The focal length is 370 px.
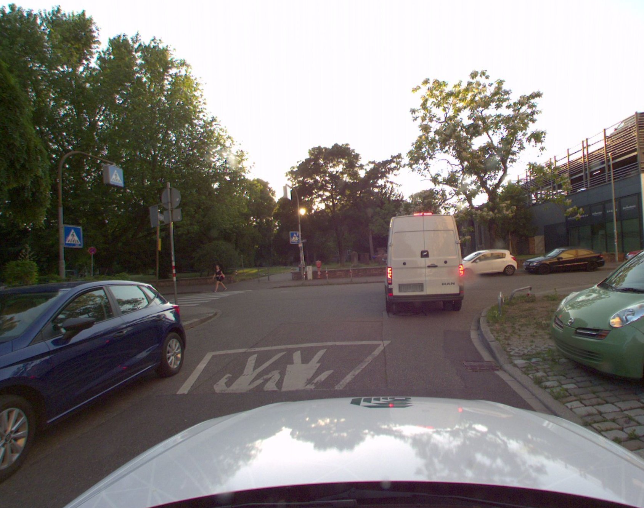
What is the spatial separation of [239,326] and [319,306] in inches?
121

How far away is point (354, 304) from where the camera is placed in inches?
471

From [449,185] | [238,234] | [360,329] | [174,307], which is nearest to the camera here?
[174,307]

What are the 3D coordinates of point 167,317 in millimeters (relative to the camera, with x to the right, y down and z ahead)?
(-2127, 882, 5620)

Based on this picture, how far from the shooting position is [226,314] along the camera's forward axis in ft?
39.8

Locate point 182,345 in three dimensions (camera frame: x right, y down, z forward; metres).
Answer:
(-2.01, 1.34, 5.89)

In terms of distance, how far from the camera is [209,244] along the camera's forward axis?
28613 mm

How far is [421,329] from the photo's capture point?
7630 millimetres

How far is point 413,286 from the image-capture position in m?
8.88

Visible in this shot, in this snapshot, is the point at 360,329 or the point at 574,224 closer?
the point at 360,329

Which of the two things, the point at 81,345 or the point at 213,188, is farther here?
the point at 213,188

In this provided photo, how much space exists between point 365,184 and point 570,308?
43.8 m

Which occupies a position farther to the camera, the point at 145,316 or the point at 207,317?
the point at 207,317

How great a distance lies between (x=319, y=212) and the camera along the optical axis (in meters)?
42.3

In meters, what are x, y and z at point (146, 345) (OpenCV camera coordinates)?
(-2.13, 1.13, 4.98)

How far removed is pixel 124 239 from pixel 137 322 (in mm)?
27930

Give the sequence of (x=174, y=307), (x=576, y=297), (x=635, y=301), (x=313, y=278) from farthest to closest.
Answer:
(x=313, y=278), (x=174, y=307), (x=576, y=297), (x=635, y=301)

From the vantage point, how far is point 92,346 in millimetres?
4101

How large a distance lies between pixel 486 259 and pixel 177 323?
64.3 feet

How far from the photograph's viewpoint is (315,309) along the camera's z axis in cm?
1133

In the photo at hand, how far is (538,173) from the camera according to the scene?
23750 mm

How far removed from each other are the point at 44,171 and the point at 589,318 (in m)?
9.53

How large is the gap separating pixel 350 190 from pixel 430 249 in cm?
3281
